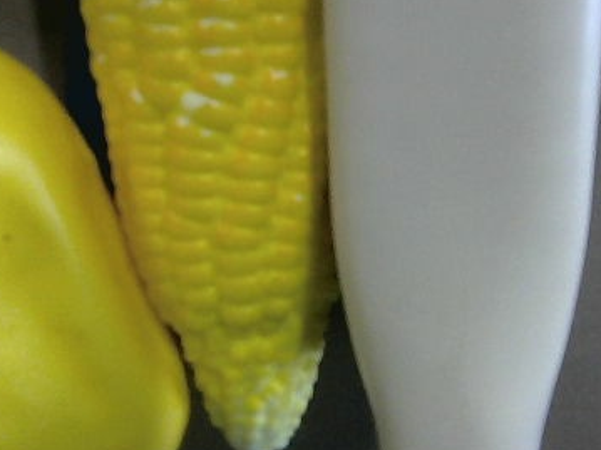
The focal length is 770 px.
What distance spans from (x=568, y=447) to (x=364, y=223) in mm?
98

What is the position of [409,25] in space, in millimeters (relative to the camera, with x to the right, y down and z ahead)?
(15, -28, 106)

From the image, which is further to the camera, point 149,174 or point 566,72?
point 149,174

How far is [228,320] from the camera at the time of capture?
0.13 m

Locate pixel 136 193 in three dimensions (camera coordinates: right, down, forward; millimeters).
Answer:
(-26, -5, 129)

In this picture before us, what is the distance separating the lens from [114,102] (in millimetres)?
125

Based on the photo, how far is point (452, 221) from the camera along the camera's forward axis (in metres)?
0.11

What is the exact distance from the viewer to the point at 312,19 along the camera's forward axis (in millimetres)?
117

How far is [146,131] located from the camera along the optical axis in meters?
0.12

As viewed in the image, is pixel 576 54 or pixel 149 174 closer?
pixel 576 54

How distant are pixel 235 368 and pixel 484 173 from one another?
5.6cm

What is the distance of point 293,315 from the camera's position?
0.13m

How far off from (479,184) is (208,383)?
62 mm

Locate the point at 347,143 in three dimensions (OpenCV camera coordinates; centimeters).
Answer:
(0.7, -1.2, 11.6)

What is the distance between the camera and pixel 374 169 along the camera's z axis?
0.11m

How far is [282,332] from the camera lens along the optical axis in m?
0.14

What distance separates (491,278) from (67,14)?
9.8 centimetres

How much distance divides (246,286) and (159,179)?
0.88 inches

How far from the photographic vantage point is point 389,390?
0.408 ft

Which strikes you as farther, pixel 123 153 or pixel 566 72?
pixel 123 153
